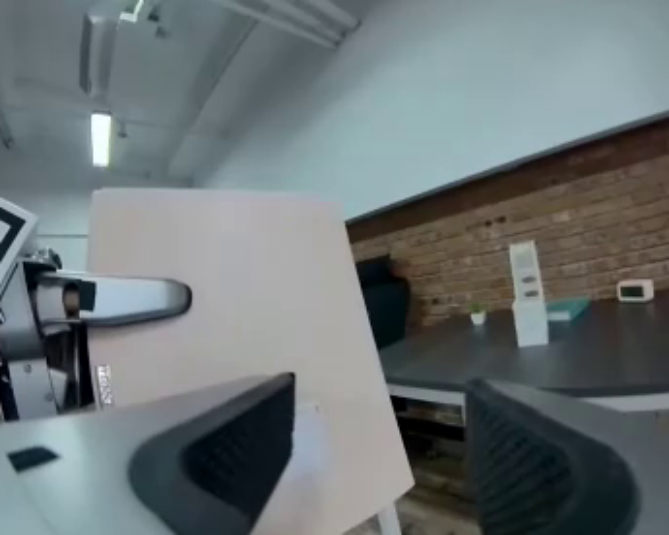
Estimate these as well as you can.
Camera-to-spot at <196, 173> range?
4.55 m.

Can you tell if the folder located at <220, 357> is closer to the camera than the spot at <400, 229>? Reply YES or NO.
YES.

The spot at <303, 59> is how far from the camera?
2.19 m.

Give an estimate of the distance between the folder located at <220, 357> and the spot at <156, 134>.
4.28 m.

